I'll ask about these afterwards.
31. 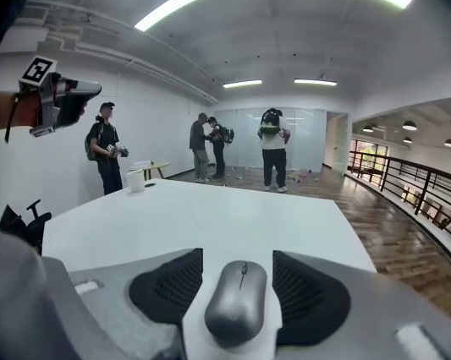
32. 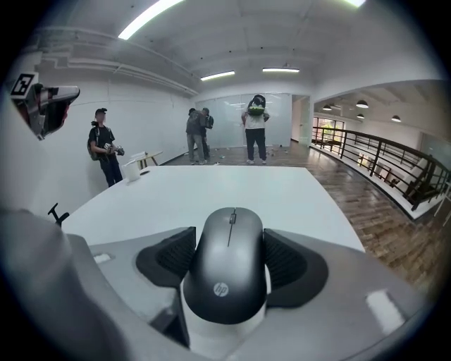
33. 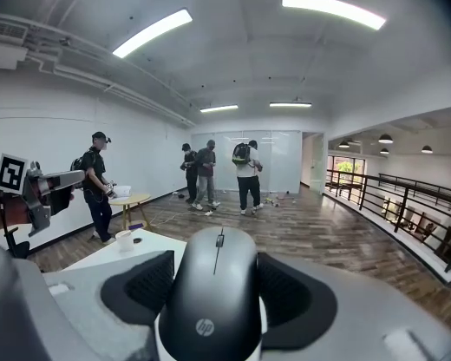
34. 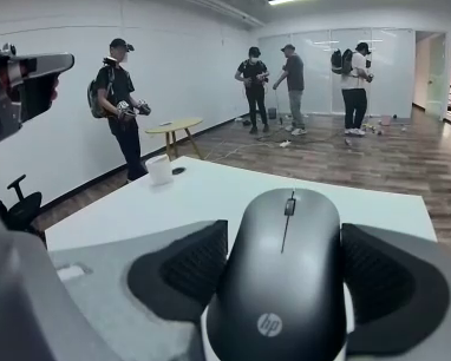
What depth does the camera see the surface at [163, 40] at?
2.40m.
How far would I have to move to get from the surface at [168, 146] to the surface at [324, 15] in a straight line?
4.21m.
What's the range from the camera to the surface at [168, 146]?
1.74m.
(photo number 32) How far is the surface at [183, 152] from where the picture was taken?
3.90m.
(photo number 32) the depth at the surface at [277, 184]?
0.28m.
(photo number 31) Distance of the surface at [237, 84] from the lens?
3.13m.
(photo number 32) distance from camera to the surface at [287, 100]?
3.17m.
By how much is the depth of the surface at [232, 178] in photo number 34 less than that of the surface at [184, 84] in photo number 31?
2.26m.
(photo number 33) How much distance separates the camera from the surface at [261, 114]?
4.11m.
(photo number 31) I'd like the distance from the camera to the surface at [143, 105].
2.40m.
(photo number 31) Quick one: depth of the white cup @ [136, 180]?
0.48m.
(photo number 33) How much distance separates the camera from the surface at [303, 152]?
5.26m.
